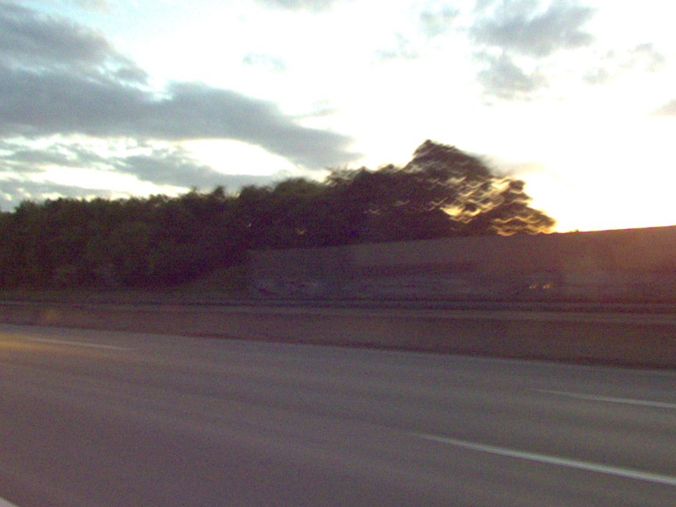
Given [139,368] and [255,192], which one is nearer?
[139,368]

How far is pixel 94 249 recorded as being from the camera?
75922 mm

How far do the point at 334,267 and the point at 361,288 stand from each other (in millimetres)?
2962

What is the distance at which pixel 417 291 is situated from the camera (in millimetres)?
41137

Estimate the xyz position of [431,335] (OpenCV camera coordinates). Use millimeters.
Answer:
(2314, 2003, 15037)

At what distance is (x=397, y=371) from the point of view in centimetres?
1166

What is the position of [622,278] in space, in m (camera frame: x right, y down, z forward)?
(15.25, 1.34, 33.21)

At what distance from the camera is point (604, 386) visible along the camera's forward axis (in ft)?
31.8

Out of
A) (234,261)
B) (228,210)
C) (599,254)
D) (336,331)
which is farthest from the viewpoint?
(228,210)

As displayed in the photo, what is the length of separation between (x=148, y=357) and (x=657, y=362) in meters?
11.2

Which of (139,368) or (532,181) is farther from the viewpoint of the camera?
(532,181)

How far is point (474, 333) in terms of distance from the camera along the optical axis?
14387 mm

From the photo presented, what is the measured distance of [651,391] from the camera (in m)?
9.22

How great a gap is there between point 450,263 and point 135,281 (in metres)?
41.9

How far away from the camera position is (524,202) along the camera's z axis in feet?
161

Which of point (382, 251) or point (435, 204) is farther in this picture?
point (435, 204)

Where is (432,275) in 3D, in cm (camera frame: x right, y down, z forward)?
(621, 141, 4032)

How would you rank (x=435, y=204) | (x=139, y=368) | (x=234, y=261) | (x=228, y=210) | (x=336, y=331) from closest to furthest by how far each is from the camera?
1. (x=139, y=368)
2. (x=336, y=331)
3. (x=435, y=204)
4. (x=234, y=261)
5. (x=228, y=210)

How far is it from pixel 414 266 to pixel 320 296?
862cm

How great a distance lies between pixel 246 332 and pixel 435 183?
122 feet

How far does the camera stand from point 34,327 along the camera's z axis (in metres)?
28.5

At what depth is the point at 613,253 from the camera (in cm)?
3356

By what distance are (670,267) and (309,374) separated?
27.2 meters
